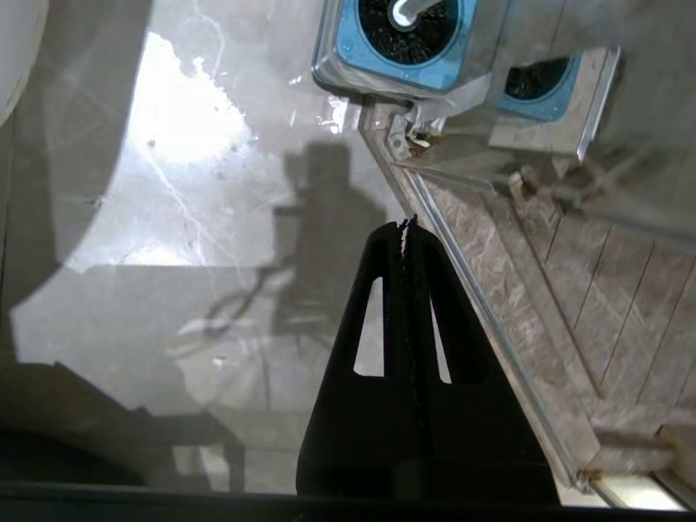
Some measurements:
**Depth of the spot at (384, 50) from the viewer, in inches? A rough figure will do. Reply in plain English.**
Its depth is about 13 inches.

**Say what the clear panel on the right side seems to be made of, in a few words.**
Transparent glass

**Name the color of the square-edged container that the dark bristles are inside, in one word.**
Blue

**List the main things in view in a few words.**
Black gripper, brush in holder, glass panel, tiled floor

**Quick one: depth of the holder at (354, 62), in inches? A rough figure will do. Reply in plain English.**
It's roughly 13 inches from the lens.

